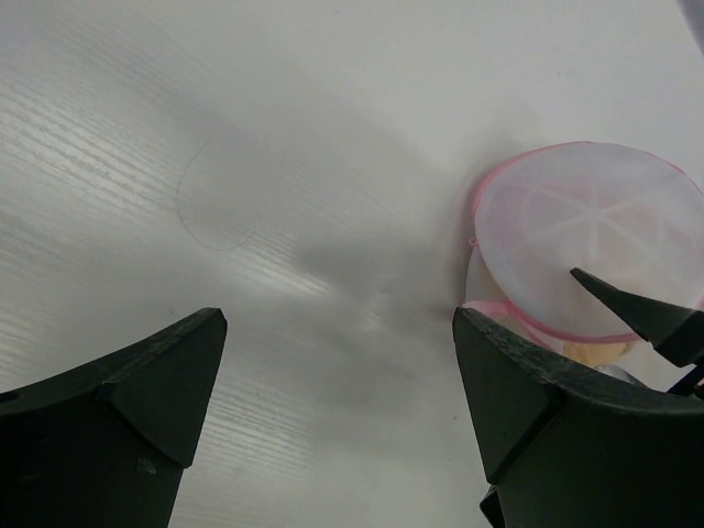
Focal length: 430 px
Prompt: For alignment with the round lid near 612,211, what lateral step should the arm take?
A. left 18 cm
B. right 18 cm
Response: B. right 18 cm

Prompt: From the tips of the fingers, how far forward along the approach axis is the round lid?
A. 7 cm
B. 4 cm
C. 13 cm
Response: C. 13 cm

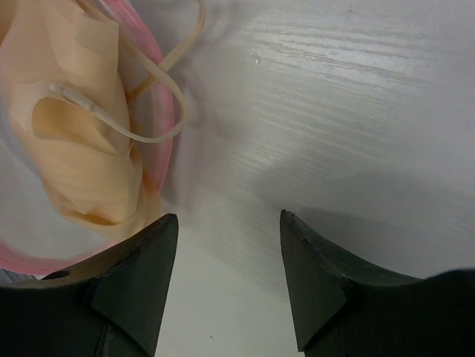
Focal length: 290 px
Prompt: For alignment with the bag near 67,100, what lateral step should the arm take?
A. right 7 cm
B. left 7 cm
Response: B. left 7 cm

